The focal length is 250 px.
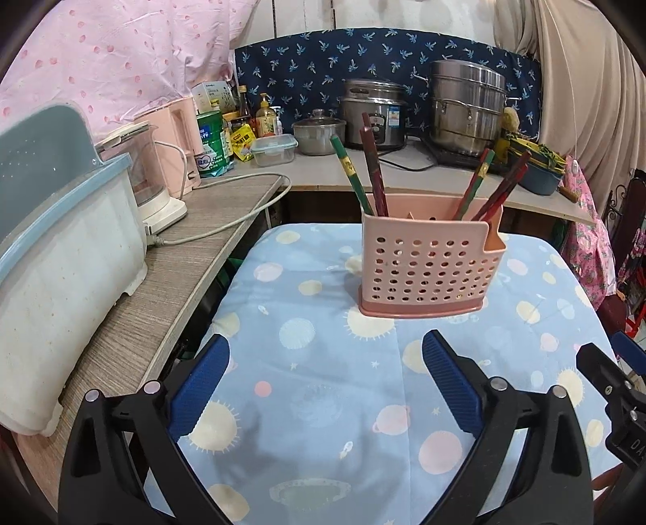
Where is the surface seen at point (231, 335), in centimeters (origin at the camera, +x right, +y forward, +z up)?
(-12.3, 30.5, -9.9)

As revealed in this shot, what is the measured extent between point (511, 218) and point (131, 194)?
97.5 centimetres

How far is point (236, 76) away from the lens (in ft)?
2.911

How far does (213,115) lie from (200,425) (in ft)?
2.433

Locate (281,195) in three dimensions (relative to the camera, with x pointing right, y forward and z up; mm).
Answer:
(-82, 460, 128)

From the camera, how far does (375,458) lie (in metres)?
0.179

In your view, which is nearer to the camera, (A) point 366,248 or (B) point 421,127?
(A) point 366,248

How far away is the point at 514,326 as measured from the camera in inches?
10.62

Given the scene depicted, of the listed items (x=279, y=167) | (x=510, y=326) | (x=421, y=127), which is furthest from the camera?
(x=421, y=127)

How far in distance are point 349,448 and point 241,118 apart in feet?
3.287

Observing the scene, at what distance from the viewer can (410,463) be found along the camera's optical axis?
0.555ft

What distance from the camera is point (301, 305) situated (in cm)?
34.1

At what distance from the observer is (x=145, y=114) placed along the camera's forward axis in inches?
15.26

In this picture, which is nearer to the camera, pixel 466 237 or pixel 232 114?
pixel 466 237

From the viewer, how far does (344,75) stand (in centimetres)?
84.6

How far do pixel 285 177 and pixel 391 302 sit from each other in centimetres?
42.9

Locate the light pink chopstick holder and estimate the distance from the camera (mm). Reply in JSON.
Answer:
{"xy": [430, 268], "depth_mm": 260}

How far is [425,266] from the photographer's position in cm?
26.0
